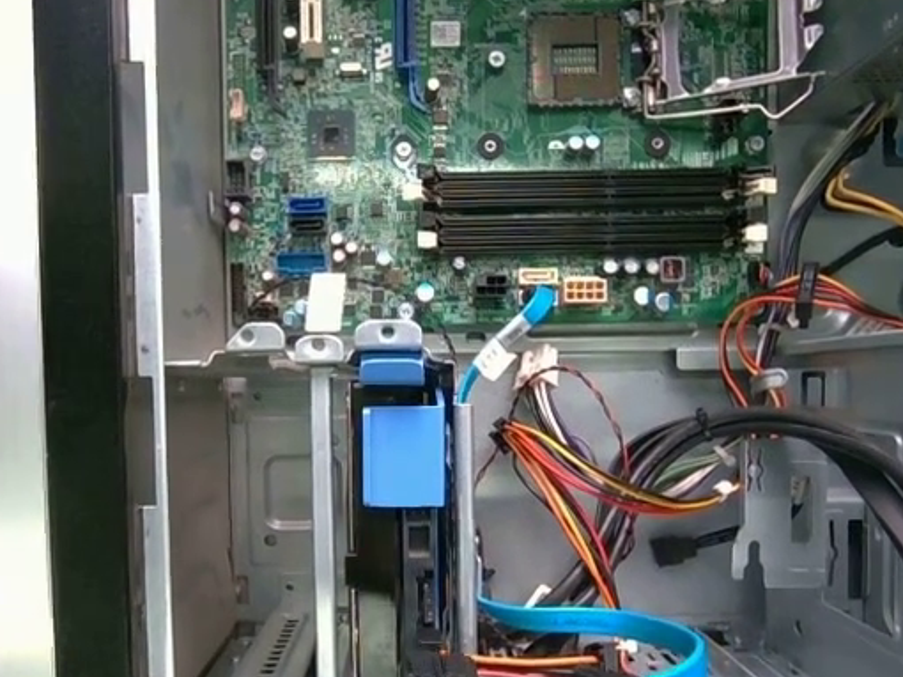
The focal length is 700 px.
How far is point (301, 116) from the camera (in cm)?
31.6
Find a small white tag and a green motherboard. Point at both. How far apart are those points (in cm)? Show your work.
Small white tag: pixel (328, 286), depth ≈ 26.3 cm
Green motherboard: pixel (441, 144), depth ≈ 31.5 cm
Gap in the image plane ≈ 8.7 cm
Depth gap = 31.5 - 26.3 = 5.2 cm
Straight-line distance = sqrt(gap in the image plane^2 + depth gap^2) = sqrt(8.7^2 + 5.2^2) = 10.1 cm
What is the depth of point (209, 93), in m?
0.302
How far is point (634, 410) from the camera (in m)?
0.328
